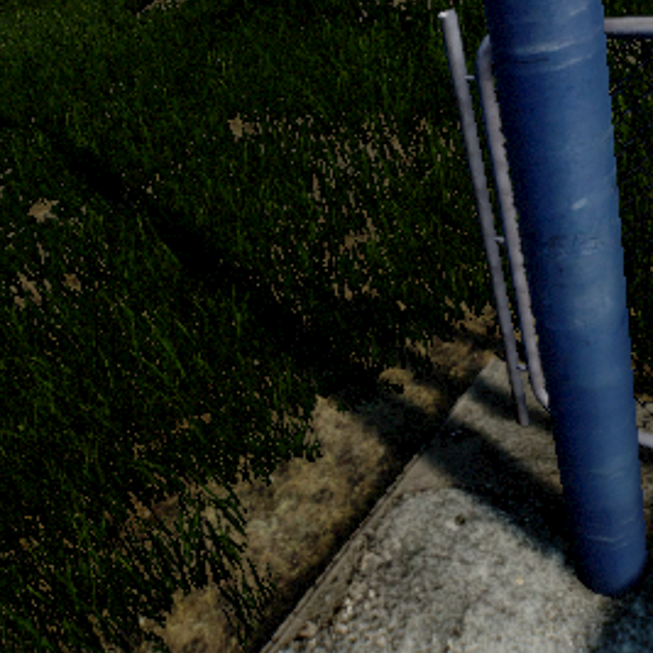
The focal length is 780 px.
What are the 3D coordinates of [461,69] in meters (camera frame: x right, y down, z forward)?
(0.53, -1.03, 3.00)

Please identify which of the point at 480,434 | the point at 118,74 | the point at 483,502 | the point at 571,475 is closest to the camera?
the point at 571,475

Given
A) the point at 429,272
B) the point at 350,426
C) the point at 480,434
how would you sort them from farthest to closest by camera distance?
1. the point at 429,272
2. the point at 350,426
3. the point at 480,434

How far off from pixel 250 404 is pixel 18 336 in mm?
2166

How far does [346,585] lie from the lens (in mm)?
3742

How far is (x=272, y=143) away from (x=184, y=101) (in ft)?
7.42

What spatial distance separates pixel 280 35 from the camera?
411 inches

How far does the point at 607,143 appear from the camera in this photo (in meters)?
2.15

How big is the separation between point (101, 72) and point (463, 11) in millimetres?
5700

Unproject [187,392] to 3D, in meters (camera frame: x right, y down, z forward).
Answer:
(-0.91, 0.40, 5.19)

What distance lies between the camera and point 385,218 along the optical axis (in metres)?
5.84

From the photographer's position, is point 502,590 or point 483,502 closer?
point 502,590

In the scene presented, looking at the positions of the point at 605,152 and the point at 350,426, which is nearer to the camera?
the point at 605,152

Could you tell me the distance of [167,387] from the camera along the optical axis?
5124mm

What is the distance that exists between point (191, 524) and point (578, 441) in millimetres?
2195

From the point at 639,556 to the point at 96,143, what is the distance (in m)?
7.82

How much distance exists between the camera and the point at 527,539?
12.0ft

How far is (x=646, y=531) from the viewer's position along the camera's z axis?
139 inches

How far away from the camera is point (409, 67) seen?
28.2 feet

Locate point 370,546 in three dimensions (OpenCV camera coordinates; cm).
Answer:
(22, 104, 387)

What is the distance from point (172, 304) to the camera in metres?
5.95

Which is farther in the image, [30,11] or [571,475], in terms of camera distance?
[30,11]

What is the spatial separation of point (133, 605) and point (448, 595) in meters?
1.59
